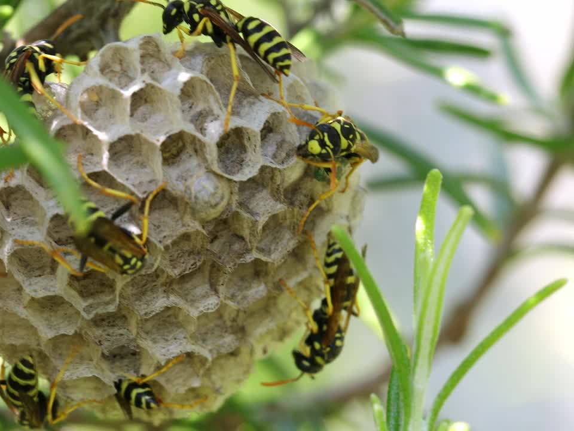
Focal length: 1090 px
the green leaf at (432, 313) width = 2 millimeters
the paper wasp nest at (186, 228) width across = 40 millimeters
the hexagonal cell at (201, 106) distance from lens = 107 millimeters
